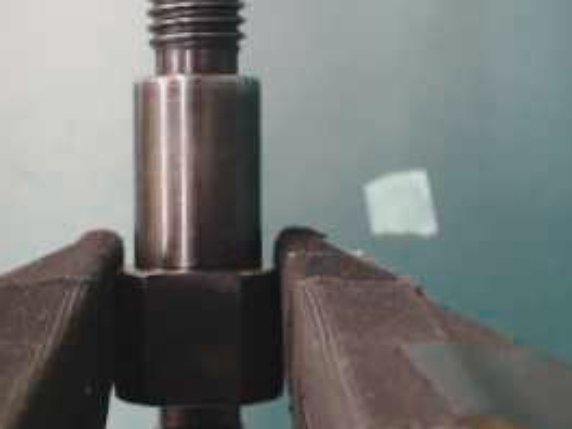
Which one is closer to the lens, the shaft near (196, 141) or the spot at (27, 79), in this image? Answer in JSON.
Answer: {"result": "shaft near (196, 141)"}
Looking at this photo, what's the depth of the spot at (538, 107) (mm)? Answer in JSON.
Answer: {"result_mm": 227}
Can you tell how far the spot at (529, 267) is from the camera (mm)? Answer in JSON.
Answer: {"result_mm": 219}
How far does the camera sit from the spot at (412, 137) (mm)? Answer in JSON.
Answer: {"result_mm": 229}
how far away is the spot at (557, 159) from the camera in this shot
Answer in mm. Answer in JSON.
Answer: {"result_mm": 224}
